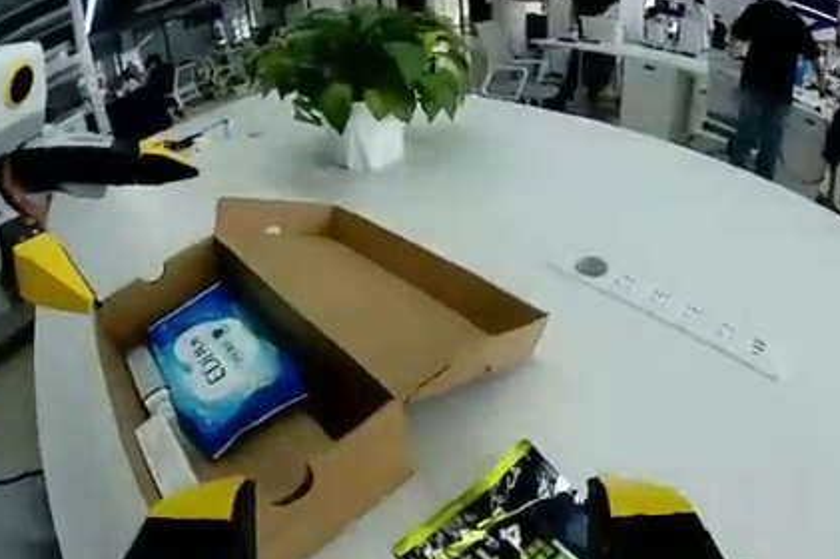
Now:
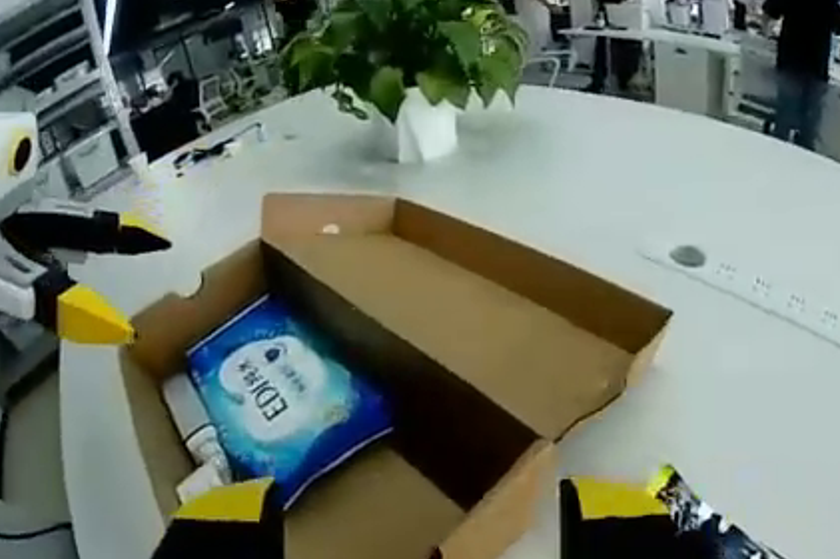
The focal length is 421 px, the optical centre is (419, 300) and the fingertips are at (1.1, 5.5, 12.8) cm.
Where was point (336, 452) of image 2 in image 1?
[260, 411]
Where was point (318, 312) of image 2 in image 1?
[257, 300]
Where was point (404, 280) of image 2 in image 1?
[327, 278]
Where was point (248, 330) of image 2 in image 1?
[200, 312]
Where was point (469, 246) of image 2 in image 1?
[389, 251]
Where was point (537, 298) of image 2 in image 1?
[441, 298]
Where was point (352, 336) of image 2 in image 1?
[282, 321]
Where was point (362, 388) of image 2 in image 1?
[285, 362]
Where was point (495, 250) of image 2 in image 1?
[410, 256]
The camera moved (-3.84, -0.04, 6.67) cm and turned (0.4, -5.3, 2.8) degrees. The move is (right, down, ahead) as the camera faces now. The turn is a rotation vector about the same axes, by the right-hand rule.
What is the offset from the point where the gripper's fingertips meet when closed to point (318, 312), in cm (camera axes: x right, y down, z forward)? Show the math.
Match in image 1: (257, 300)
Lens distortion: too large to triangulate
Estimated depth ≈ 30.3 cm
Right of the camera = (x - centre x) * depth / focal length = (318 - 419) * 30.3 / 421 = -7.3 cm
Down from the camera = (y - centre y) * depth / focal length = (312 - 300) * 30.3 / 421 = 0.9 cm
From the fingertips = (right, down, depth) - fingertips = (-7.3, 0.9, 30.3) - (1.1, 5.5, 12.8) = (-8.4, -4.6, 17.5) cm
Is that point where the fingertips would close? no
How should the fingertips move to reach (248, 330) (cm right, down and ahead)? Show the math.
Match in image 1: (200, 312)
Lens distortion: too large to triangulate
Estimated depth ≈ 33.9 cm
Right of the camera ≈ -14.6 cm
Down from the camera ≈ 2.6 cm
From the fingertips = (right, down, depth) - fingertips = (-14.6, 2.6, 33.9) - (1.1, 5.5, 12.8) = (-15.7, -2.9, 21.1) cm
Is that point where the fingertips would close? no
